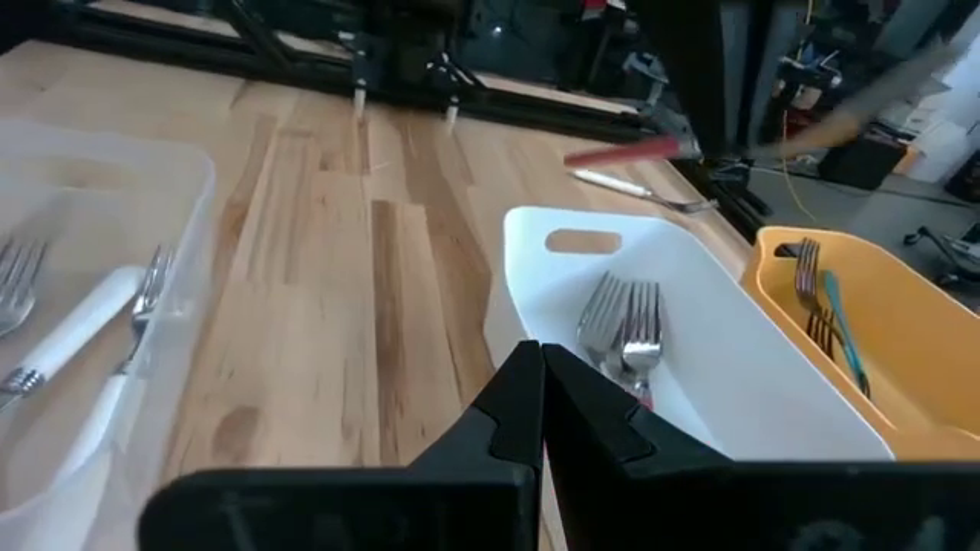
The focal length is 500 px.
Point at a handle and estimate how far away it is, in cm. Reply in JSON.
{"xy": [114, 291], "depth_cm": 25.3}
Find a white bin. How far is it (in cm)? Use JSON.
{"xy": [743, 392], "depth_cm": 28.6}
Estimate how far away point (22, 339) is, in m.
0.234
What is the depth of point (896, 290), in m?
0.398
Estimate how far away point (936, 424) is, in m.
0.364
